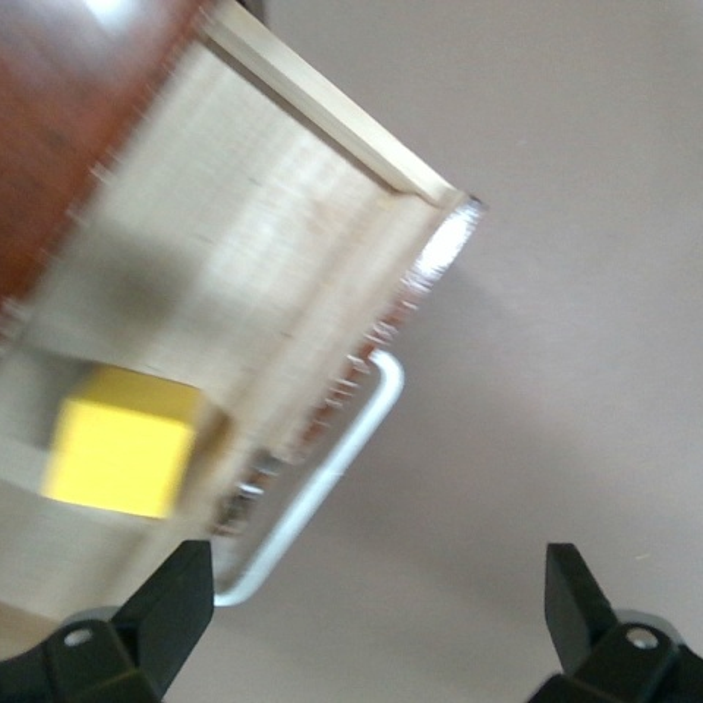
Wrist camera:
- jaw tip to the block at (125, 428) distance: 14 centimetres.
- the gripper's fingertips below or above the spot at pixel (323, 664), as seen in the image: Above.
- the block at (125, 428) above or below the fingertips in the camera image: Above.
